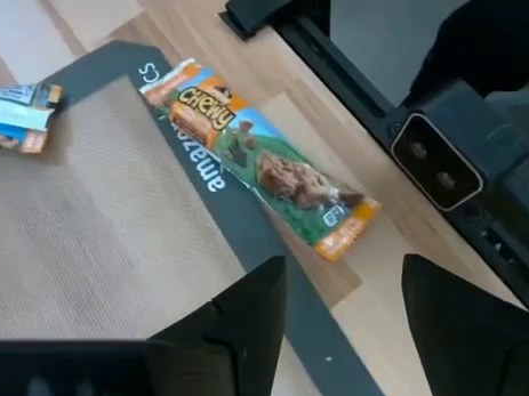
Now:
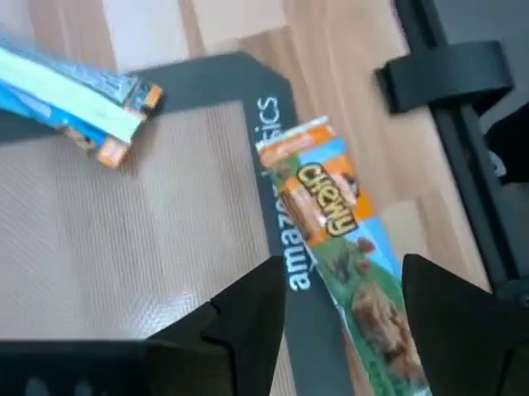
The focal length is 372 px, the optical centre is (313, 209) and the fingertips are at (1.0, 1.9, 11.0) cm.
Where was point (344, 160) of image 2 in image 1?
[214, 79]
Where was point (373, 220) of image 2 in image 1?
[248, 109]
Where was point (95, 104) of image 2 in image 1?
[7, 109]
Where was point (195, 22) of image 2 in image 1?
[72, 34]
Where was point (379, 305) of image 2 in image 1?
[273, 165]
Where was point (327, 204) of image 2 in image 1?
[207, 110]
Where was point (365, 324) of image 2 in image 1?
[270, 186]
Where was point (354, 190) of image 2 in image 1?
[227, 94]
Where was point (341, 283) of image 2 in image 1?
[243, 167]
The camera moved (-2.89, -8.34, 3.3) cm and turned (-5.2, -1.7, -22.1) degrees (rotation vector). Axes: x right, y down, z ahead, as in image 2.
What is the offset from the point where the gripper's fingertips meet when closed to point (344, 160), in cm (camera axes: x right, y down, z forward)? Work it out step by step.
Same point in image 1: (214, 79)
Lens distortion: small
Corrected for the turn = (214, 79) rotated by (5.2, 1.7, 22.1) degrees = (286, 14)
Shift in y = 14 - 160 = -146 px
Pixels from centre = 14 - 209 = -195 px
Depth = (focal length * move down - pixels from centre * move ahead) / shift = (372 * (-8.34) - (-195) * 3.3) / (-146) = (-3102.48 - (-643.5)) / (-146) = -2458.98 / (-146) = 16.8 cm
Right of the camera = (x - centre x) * depth / focal length = (344 - 313) * 16.8 / 372 = 1.4 cm
Down from the camera = (y - centre y) * depth / focal length = (160 - 209) * 16.8 / 372 = -2.2 cm
From the fingertips = (right, down, depth) - fingertips = (1.4, -2.2, 16.8) - (1.0, 1.9, 11.0) = (0.4, -4.1, 5.8) cm
Between the fingers? no
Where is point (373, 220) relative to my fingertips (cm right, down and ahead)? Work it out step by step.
Same point in image 1: (248, 109)
Lens distortion: small
Corrected for the turn = (248, 109) rotated by (5.2, 1.7, 22.1) degrees = (307, 57)
Shift in y = 57 - 220 = -163 px
Pixels from centre = 57 - 209 = -152 px
Depth = (focal length * move down - pixels from centre * move ahead) / shift = (372 * (-8.34) - (-152) * 3.3) / (-163) = (-3102.48 - (-501.6)) / (-163) = -2600.88 / (-163) = 16.0 cm
Right of the camera = (x - centre x) * depth / focal length = (373 - 313) * 16.0 / 372 = 2.6 cm
Down from the camera = (y - centre y) * depth / focal length = (220 - 209) * 16.0 / 372 = 0.5 cm
From the fingertips = (right, down, depth) - fingertips = (2.6, 0.5, 16.0) - (1.0, 1.9, 11.0) = (1.6, -1.4, 5.0) cm
Between the fingers? no
